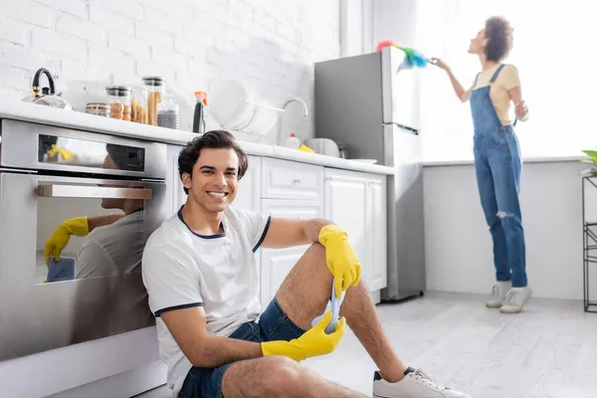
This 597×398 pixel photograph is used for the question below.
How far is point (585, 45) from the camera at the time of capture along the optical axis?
378 centimetres

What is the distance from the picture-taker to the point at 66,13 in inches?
83.4

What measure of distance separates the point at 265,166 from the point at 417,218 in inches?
74.8

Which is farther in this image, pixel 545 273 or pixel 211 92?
pixel 545 273

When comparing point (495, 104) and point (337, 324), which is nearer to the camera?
point (337, 324)

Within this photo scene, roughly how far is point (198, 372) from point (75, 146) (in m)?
0.69

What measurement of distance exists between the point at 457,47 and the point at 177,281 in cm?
350

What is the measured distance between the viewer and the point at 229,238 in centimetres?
155

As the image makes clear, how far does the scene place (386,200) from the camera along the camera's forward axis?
360 cm

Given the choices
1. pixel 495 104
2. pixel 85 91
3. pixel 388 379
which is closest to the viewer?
pixel 388 379

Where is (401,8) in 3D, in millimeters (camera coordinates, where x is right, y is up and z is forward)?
(806, 1491, 4301)

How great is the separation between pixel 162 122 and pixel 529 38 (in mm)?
2943

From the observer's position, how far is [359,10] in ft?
14.1

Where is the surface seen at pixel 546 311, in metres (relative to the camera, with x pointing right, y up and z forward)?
(1.45, -0.66, 3.22)

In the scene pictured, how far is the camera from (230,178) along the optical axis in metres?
1.54

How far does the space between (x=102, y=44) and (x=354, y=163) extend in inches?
57.0

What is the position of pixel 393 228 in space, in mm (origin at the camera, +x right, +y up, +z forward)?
(617, -190, 3566)

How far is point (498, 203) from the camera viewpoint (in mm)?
3363

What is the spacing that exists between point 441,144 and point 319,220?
9.18 ft

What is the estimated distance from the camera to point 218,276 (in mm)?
1446

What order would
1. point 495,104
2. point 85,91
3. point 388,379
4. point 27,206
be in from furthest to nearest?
point 495,104 → point 85,91 → point 388,379 → point 27,206

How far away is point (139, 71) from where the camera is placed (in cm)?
245
